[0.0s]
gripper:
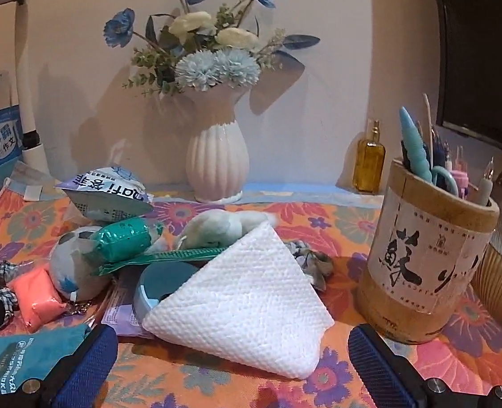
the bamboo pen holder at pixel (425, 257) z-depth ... 150 mm
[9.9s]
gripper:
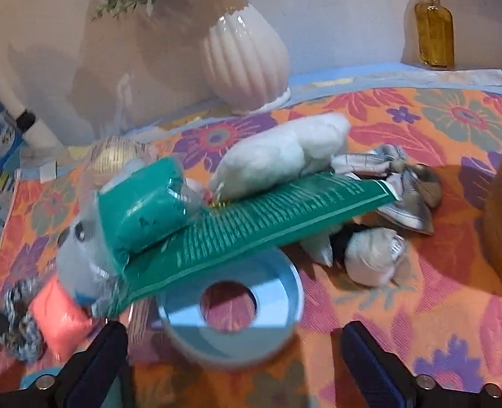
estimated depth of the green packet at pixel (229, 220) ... 131 mm
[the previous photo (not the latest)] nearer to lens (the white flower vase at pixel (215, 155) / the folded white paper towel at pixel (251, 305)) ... The folded white paper towel
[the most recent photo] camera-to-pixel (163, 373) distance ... 122 mm
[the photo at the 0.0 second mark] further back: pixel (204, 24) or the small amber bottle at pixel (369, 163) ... The small amber bottle at pixel (369, 163)
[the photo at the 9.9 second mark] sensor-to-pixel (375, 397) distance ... 68 mm
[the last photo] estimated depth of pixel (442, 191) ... 149 mm
